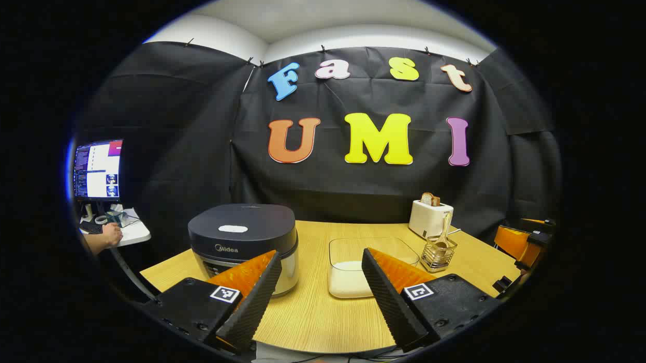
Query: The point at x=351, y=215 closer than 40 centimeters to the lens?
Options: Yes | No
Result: No
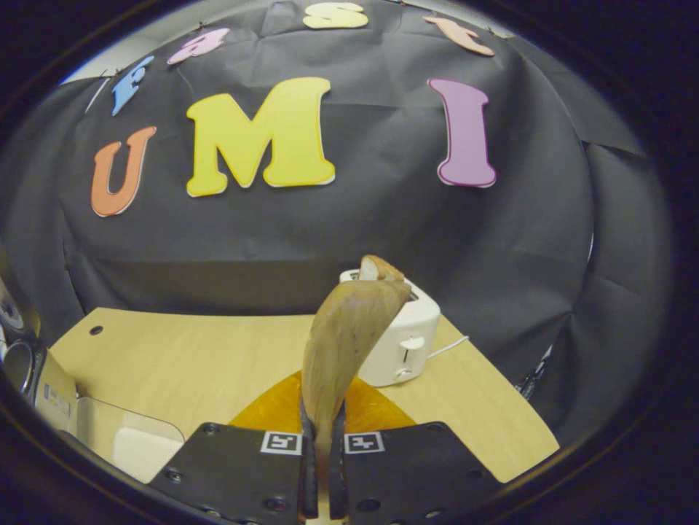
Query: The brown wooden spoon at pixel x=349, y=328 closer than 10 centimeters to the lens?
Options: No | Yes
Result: Yes
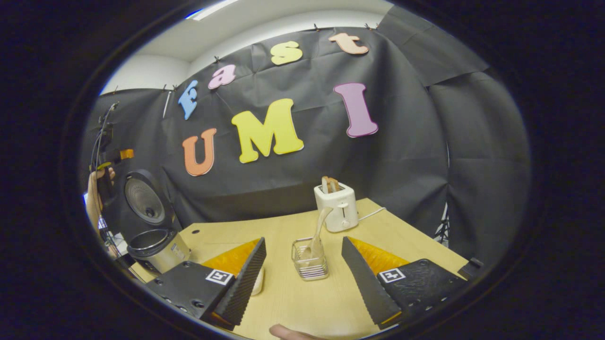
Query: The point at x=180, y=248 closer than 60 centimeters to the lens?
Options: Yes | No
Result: Yes
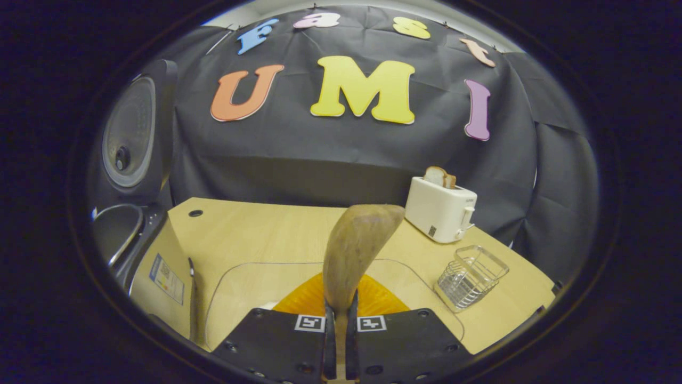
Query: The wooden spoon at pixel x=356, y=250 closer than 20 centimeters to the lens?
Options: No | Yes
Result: Yes
